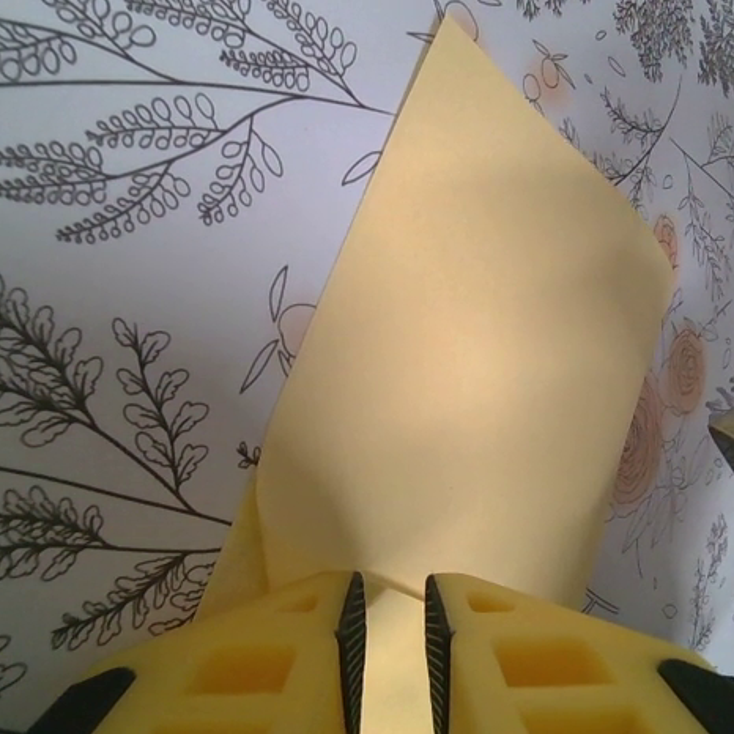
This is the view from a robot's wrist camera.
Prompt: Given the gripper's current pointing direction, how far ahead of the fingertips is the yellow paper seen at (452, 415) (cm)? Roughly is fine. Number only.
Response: 3

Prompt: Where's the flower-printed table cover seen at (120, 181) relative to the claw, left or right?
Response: left

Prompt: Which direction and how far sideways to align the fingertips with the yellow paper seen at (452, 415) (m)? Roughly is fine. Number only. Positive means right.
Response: +0.01

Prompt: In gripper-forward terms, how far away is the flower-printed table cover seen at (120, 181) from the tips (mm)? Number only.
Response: 9

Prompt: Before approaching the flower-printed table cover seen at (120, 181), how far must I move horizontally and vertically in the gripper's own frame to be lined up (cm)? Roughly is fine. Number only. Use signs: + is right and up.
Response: (-3, +6)

